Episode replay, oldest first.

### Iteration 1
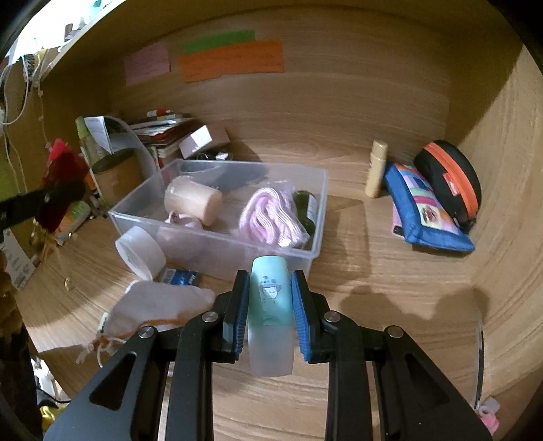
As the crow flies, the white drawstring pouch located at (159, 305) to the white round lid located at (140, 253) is 6.7 centimeters.

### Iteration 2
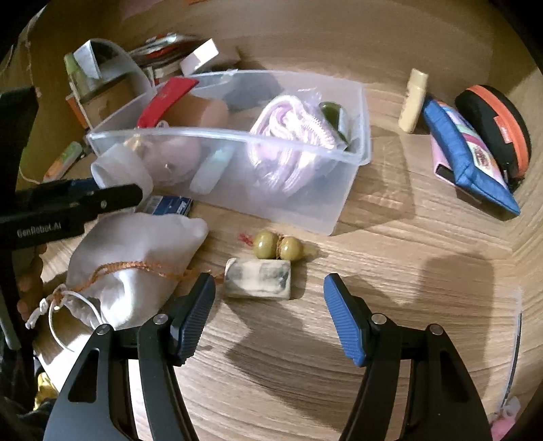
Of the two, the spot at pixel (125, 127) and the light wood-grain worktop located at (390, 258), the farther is the spot at pixel (125, 127).
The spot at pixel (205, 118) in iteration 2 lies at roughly 18.5 centimeters from the camera.
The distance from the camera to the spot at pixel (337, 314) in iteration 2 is 9.1 centimeters.
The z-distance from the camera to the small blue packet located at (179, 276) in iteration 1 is 22.4 centimeters.
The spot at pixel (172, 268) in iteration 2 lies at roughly 11.6 centimeters from the camera.
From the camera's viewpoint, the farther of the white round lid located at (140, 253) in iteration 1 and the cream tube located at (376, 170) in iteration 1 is the cream tube.
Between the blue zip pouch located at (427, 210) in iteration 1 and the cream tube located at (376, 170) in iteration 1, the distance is 12.3 centimeters.
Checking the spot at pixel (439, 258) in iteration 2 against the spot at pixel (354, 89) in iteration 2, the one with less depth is the spot at pixel (439, 258) in iteration 2.
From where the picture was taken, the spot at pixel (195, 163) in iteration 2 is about 13.3 centimeters away.
